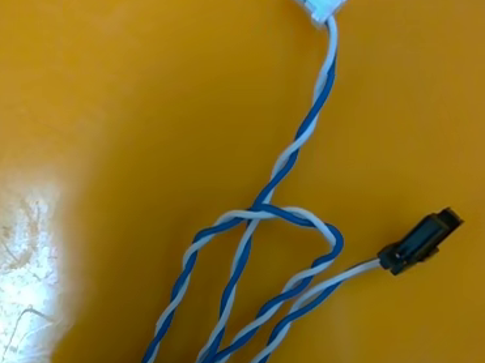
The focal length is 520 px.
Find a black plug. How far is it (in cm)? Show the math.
Location: (428, 234)
Endpoints: (385, 268), (456, 215)
Size in pixels = √((456 − 385)² + (268 − 215)²) = 89 px
Actual size ≈ 1.4 cm
Distance = focal length × actual size ÷ size in pixels = 520 × 1.4 ÷ 89 = 8.2 cm
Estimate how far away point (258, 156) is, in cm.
8.9
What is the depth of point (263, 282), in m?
0.10
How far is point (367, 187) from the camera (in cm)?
8.9
